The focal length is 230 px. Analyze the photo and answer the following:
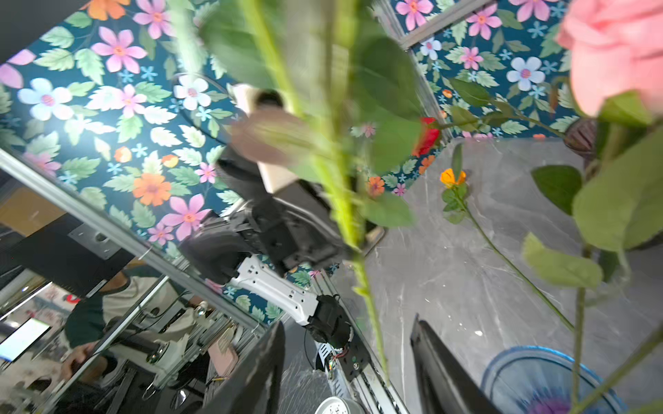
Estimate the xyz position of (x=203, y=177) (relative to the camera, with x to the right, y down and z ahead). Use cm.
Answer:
(-42.3, -7.2, 70.6)

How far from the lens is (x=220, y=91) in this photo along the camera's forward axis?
669 millimetres

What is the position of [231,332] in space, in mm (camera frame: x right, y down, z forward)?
(-453, 499, 954)

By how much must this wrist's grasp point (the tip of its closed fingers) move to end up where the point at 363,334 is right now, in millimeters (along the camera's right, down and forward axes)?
(55, 272, 509)

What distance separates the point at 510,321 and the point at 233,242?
50.3cm

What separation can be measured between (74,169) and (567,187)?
940 millimetres

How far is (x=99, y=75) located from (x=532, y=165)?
1.12 metres

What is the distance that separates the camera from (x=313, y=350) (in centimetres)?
66.5

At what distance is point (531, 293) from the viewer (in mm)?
436

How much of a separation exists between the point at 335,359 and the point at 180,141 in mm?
704

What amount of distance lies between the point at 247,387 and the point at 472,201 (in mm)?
731

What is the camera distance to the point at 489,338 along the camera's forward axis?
43.1 cm

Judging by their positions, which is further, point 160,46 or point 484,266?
point 160,46

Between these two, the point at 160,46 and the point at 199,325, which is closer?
the point at 160,46

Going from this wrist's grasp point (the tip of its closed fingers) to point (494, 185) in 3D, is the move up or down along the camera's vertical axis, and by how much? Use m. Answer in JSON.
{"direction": "up", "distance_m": 0.096}

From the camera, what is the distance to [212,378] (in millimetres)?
878

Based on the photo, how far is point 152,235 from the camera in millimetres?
699

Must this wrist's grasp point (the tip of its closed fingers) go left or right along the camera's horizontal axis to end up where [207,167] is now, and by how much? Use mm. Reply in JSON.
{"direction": "left", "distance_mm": 410}

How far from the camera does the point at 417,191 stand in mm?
870

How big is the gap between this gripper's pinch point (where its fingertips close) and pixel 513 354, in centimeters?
22.1

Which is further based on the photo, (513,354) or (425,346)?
(513,354)

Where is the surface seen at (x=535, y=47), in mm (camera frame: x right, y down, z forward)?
(443, -332, 531)

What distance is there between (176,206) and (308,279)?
1.672ft

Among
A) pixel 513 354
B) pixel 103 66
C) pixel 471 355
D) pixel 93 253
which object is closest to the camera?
pixel 513 354

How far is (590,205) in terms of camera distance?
12.4cm

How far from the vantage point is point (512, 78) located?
0.61m

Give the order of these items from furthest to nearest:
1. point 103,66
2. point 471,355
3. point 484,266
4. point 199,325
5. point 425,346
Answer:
1. point 199,325
2. point 103,66
3. point 484,266
4. point 471,355
5. point 425,346
